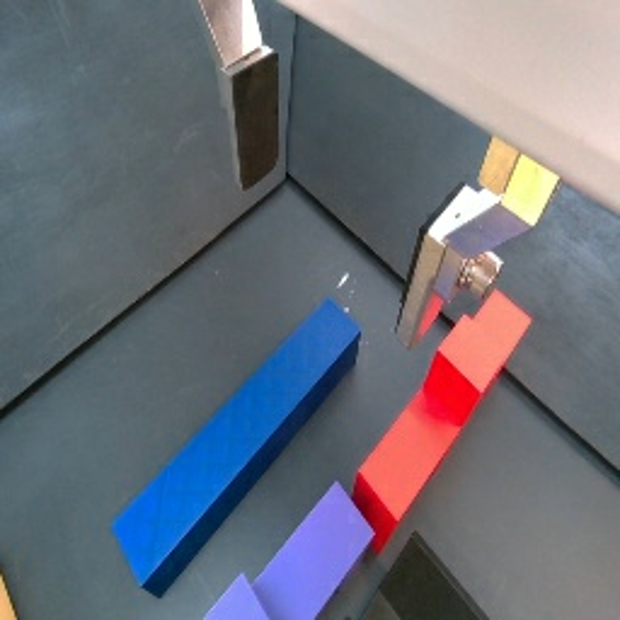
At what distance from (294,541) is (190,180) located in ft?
0.907

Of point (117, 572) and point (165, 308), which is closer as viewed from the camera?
point (117, 572)

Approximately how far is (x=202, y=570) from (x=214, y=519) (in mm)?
28

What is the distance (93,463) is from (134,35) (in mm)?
281

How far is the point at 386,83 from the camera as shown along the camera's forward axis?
36.5 centimetres

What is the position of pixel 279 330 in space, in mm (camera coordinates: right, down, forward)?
(-21, 12, 346)

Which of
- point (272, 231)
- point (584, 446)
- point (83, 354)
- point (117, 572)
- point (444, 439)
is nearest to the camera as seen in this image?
point (444, 439)

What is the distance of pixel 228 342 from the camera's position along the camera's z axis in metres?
0.340

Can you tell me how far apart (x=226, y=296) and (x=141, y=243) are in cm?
8.6

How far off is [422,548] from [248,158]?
0.648 feet

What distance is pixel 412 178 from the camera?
1.181 ft

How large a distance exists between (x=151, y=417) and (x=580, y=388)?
0.342 m

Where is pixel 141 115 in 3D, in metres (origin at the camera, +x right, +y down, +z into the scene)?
(-0.148, -0.137, 0.347)

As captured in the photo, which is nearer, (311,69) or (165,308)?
(165,308)

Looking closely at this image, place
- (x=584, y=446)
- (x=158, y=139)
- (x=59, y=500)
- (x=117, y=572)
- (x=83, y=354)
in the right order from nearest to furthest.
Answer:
(x=117, y=572)
(x=59, y=500)
(x=584, y=446)
(x=83, y=354)
(x=158, y=139)

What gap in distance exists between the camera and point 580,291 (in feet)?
0.965

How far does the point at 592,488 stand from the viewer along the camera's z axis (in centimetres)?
28.2

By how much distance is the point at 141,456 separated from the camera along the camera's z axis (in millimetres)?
291

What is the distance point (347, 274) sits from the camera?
0.377 meters

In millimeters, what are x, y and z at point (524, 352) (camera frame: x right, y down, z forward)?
(187, 25, 317)

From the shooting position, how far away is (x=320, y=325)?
304 millimetres

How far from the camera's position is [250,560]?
0.848ft
